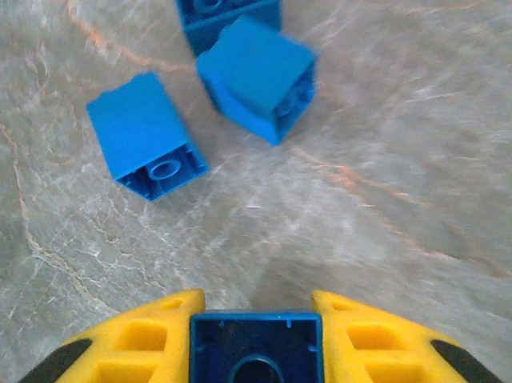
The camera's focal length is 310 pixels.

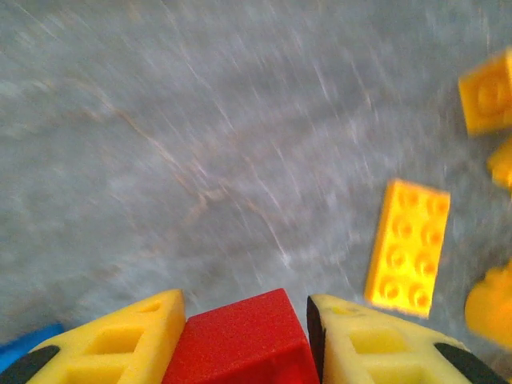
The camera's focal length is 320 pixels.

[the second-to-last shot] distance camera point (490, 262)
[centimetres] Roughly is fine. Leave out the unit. 12
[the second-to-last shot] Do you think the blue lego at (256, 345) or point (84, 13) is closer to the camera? blue lego at (256, 345)
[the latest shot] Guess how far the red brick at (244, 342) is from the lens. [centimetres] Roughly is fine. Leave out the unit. 7
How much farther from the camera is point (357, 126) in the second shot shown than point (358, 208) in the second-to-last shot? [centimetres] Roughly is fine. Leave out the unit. 4
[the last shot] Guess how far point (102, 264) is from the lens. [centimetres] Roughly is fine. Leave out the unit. 15
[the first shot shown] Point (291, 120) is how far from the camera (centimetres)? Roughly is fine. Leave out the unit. 14
